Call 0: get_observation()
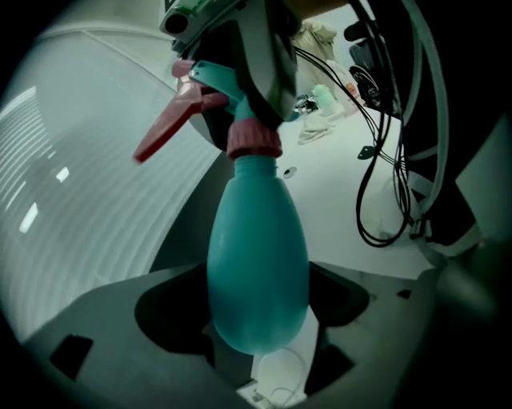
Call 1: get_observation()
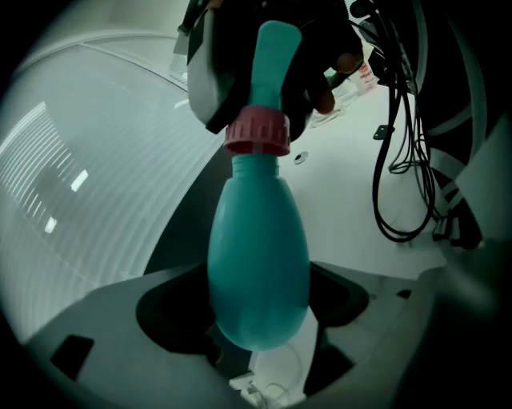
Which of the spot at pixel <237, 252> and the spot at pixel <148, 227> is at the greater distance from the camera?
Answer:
The spot at pixel <148, 227>.
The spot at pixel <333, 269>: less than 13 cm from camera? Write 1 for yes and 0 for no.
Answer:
1
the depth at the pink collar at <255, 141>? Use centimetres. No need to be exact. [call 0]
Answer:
6 cm.
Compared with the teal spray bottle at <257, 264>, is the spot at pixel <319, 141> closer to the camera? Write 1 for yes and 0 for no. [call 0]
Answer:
0
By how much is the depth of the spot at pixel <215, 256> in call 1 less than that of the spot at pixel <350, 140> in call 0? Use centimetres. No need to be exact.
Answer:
28 cm.
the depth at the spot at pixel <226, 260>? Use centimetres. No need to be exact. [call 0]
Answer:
6 cm.
